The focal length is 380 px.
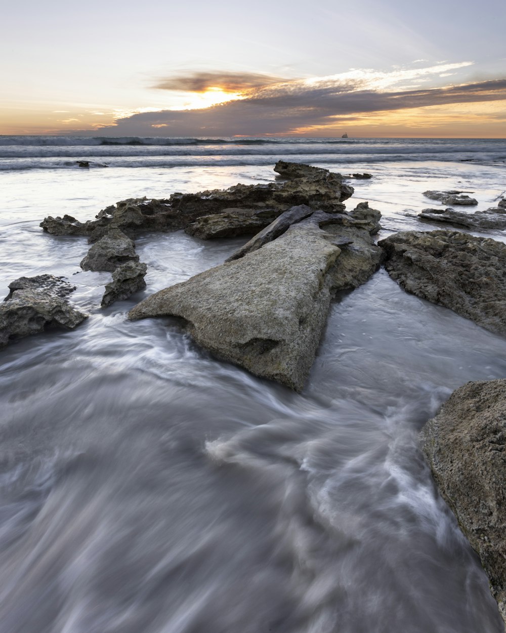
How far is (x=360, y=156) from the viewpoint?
102 feet

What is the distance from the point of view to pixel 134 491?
2.28 m

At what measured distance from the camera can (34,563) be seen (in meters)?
1.97

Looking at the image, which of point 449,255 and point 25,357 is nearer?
point 25,357

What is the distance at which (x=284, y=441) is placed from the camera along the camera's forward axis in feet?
8.56

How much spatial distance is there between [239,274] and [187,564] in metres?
2.57

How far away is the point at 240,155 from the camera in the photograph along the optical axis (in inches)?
1200

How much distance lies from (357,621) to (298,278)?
2.58 meters

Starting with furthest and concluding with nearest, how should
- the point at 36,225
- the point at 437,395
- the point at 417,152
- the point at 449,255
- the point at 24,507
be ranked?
1. the point at 417,152
2. the point at 36,225
3. the point at 449,255
4. the point at 437,395
5. the point at 24,507

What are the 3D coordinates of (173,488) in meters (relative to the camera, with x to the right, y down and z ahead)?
(-0.47, 1.01, 2.26)

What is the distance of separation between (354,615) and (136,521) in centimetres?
119

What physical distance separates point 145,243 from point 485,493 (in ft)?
20.5

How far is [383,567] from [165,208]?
7.29m

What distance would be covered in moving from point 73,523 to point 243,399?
131 centimetres

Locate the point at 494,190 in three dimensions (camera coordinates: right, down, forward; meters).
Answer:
(8.89, -4.64, 14.12)

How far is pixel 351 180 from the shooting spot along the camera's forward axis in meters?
16.4

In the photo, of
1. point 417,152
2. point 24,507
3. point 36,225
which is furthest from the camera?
point 417,152

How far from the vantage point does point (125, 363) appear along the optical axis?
3365 mm

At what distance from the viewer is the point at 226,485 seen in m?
2.29

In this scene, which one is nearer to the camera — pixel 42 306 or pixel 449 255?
pixel 42 306

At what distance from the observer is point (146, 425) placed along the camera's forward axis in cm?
270

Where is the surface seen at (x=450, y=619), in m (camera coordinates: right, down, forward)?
(0.81, 1.25, 1.58)

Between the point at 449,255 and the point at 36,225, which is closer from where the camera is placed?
the point at 449,255
